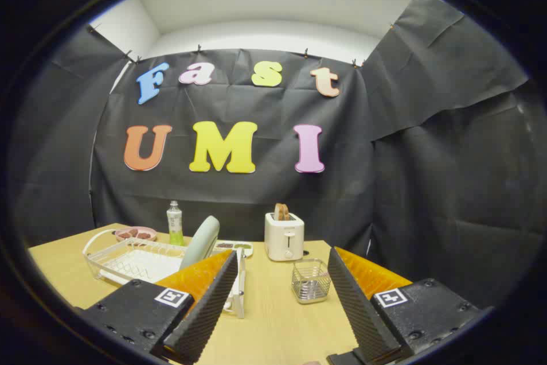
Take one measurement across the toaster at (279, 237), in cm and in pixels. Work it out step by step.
Actual size ≈ 13.3 cm
Endpoints: (264, 237), (303, 237)
Apparent size = 303 - 264 = 39 px
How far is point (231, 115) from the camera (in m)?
0.871
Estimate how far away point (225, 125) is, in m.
0.863
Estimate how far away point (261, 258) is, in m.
0.605
